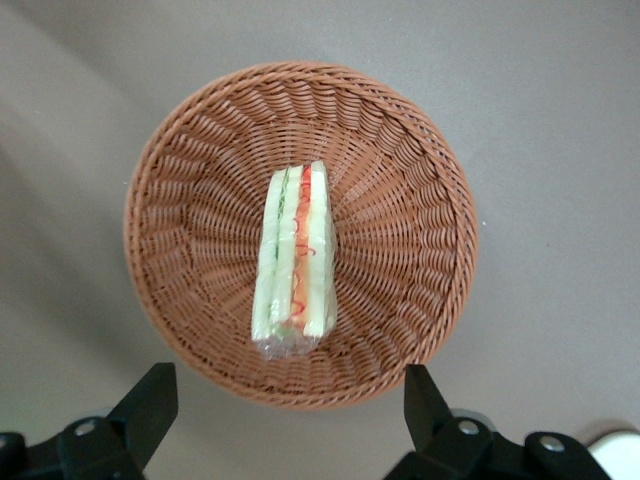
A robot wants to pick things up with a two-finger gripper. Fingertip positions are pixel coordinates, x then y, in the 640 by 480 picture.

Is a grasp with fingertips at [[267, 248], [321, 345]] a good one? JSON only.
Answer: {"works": false, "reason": "slips"}

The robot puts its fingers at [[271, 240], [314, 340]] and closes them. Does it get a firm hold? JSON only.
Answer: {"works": false, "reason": "slips"}

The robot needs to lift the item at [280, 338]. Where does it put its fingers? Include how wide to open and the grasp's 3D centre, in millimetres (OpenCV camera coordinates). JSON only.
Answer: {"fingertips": [[240, 296], [348, 286]], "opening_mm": 79, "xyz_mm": [-21, 33, 277]}

